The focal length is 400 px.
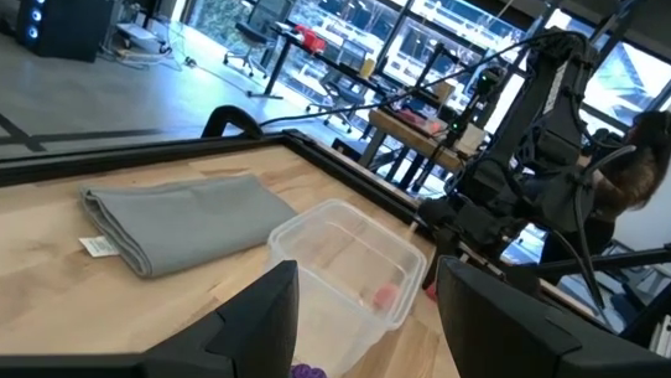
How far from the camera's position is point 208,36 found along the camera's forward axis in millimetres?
4429

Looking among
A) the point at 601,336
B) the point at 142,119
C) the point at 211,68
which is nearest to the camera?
the point at 601,336

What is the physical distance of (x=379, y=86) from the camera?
3501mm

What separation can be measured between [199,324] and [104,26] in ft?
11.786

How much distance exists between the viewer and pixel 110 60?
10.896 feet

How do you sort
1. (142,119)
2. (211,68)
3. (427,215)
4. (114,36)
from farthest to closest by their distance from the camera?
(211,68), (114,36), (142,119), (427,215)

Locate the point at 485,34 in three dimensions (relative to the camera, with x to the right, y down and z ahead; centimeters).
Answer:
(135.3, -139.2, 368.2)

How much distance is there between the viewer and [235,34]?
4.307 m

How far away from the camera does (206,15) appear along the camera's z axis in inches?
172.50

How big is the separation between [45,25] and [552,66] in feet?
10.229

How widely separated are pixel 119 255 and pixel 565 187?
46.4cm

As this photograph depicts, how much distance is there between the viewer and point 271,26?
411.0cm

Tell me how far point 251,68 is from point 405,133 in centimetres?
290.8

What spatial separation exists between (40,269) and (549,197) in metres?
0.489

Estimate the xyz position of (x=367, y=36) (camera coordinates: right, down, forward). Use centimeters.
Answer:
(29.7, -144.6, 387.8)

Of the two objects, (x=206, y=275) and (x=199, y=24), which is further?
(x=199, y=24)

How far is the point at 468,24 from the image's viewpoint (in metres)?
3.703

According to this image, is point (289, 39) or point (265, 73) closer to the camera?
point (289, 39)

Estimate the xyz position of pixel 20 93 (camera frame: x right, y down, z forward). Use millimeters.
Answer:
(-1726, -522, 2165)

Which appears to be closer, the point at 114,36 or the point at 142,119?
the point at 142,119

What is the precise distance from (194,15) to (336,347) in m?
4.841

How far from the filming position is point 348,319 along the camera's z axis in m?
0.285

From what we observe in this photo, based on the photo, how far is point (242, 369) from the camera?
5.9 cm
